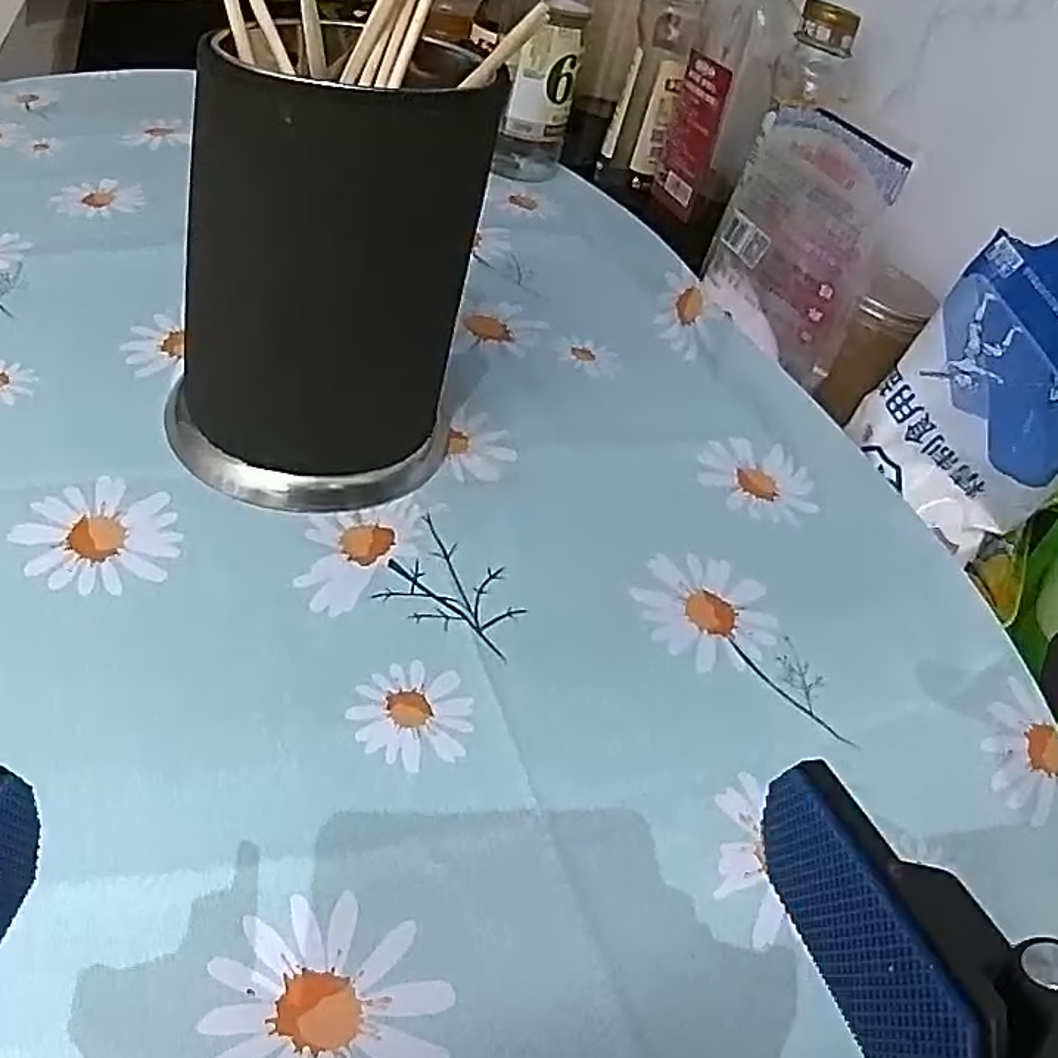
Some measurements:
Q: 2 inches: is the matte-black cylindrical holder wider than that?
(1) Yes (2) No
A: (1)
